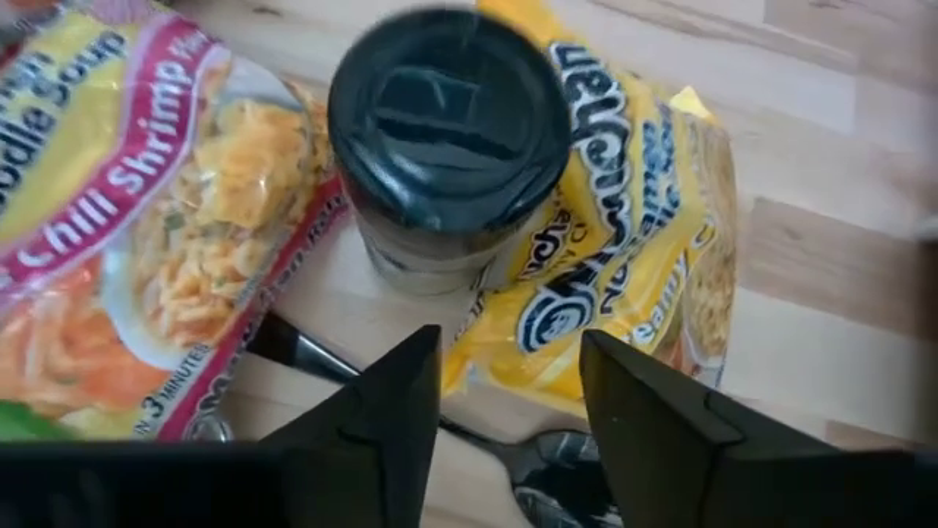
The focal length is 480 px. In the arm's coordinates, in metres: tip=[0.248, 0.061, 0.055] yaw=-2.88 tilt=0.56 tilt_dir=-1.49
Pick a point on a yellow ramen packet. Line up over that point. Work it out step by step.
Yellow ramen packet: at (623, 233)
Where the gripper would land: (511, 347)
Gap right in the picture ≈ 0.028 m
Gap up in the picture ≈ 0.029 m
Picture right, in the arm's axes = (cos(yaw), sin(yaw)) = (cos(-2.88), sin(-2.88)) = (-0.966, -0.259)
Picture up, in the arm's axes = (-sin(yaw), cos(yaw)) = (0.259, -0.966)
Move = gap right × picture right + gap up × picture up = 0.028 × (-0.966, -0.259) + 0.029 × (0.259, -0.966) = (-0.020, -0.035) m
New position = tip + move = (0.248, 0.061) + (-0.020, -0.035) = (0.228, 0.026) m
Distance to move = √((-0.020)² + (-0.035)²) = 0.040 m
Already lined up (within 0.02 m)? 0.040 ≥ 0.02, so no
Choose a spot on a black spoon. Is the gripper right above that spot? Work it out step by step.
Black spoon: at (484, 439)
Where the gripper would land: (511, 347)
Gap right in the picture ≈ 0.004 m
Gap up in the picture ≈ -0.032 m
Picture right, in the arm's axes = (cos(yaw), sin(yaw)) = (cos(-2.88), sin(-2.88)) = (-0.966, -0.259)
Picture up, in the arm's axes = (-sin(yaw), cos(yaw)) = (0.259, -0.966)
Move = gap right × picture right + gap up × picture up = 0.004 × (-0.966, -0.259) + (-0.032) × (0.259, -0.966) = (-0.012, 0.030) m
New position = tip + move = (0.248, 0.061) + (-0.012, 0.030) = (0.236, 0.091) m
Distance to move = √((-0.012)² + 0.030²) = 0.032 m
Lined up (within 0.02 m)? 0.032 ≥ 0.02, so no
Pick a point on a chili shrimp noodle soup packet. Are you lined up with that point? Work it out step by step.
Chili shrimp noodle soup packet: at (139, 220)
Where the gripper would land: (511, 347)
Gap right in the picture ≈ -0.098 m
Gap up in the picture ≈ 0.035 m
Picture right, in the arm's axes = (cos(yaw), sin(yaw)) = (cos(-2.88), sin(-2.88)) = (-0.966, -0.259)
Picture up, in the arm's axes = (-sin(yaw), cos(yaw)) = (0.259, -0.966)
Move = gap right × picture right + gap up × picture up = -0.098 × (-0.966, -0.259) + 0.035 × (0.259, -0.966) = (0.104, -0.008) m
New position = tip + move = (0.248, 0.061) + (0.104, -0.008) = (0.352, 0.053) m
Distance to move = √(0.104² + (-0.008)²) = 0.104 m
Lined up (within 0.02 m)? 0.104 ≥ 0.02, so no
